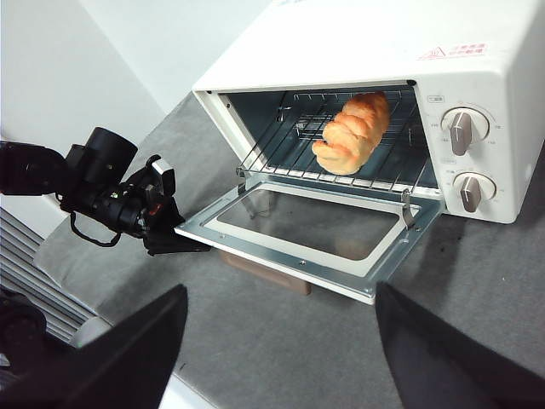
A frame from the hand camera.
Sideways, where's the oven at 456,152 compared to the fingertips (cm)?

14.6 cm to the right, roughly.

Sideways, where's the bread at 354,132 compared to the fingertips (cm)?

8.0 cm to the right, roughly.

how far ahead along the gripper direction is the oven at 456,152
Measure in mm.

About 207 mm.

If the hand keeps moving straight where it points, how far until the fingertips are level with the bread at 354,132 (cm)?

Roughly 30.5 cm.

